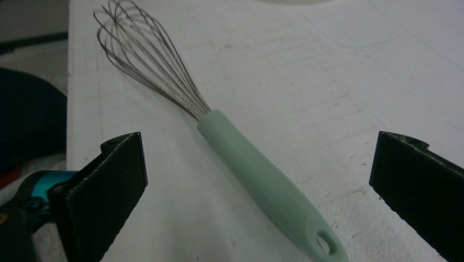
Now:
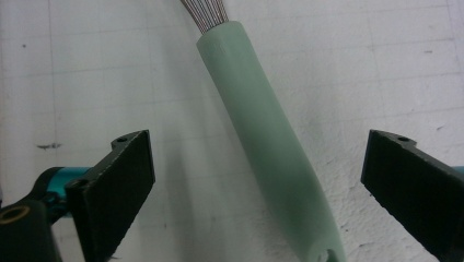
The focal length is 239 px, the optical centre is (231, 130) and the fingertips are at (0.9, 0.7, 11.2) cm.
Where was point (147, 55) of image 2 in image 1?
[165, 145]
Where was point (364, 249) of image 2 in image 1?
[356, 238]
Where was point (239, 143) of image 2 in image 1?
[238, 184]
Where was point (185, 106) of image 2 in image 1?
[196, 169]
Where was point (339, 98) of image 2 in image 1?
[294, 141]
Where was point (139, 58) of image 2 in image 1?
[160, 148]
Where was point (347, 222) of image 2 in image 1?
[334, 220]
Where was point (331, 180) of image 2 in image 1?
[310, 193]
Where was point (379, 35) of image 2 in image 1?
[304, 102]
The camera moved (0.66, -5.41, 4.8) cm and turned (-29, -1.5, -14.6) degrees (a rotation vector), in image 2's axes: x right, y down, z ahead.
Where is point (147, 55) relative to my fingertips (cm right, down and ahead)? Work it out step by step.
Match in image 1: (165, 145)
Lens distortion: small
With the camera's turn undone = (165, 145) rotated by (29, 1.5, 14.6) degrees = (179, -1)
Disparity in y = -1 - 55 = -56 px
Pixels from centre = -1 - 130 = -131 px
Depth = (focal length * move down - pixels from centre * move ahead) / disparity = (239 * (-5.41) - (-131) * 4.8) / (-56) = (-1292.99 - (-628.8)) / (-56) = -664.19 / (-56) = 11.9 cm
Right of the camera = (x - centre x) * depth / focal length = (147 - 231) * 11.9 / 239 = -4.2 cm
Down from the camera = (y - centre y) * depth / focal length = (55 - 130) * 11.9 / 239 = -3.7 cm
Offset = (right, down, depth) - fingertips = (-4.2, -3.7, 11.9) - (0.9, 0.7, 11.2) = (-5.1, -4.4, 0.7) cm
Is that point where the fingertips would close? no
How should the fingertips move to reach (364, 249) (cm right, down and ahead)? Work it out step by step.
Match in image 1: (356, 238)
Lens distortion: small
With the camera's turn undone = (356, 238) rotated by (29, 1.5, 14.6) degrees = (336, 137)
Disparity in y = 137 - 249 = -112 px
Pixels from centre = 137 - 130 = 7 px
Depth = (focal length * move down - pixels from centre * move ahead) / disparity = (239 * (-5.41) - 7 * 4.8) / (-112) = (-1292.99 - 33.6) / (-112) = -1326.59 / (-112) = 11.8 cm
Right of the camera ≈ 6.7 cm
Down from the camera ≈ 6.0 cm
Offset = (right, down, depth) - fingertips = (6.7, 6.0, 11.8) - (0.9, 0.7, 11.2) = (5.8, 5.3, 0.6) cm
Is that point where the fingertips would close? no
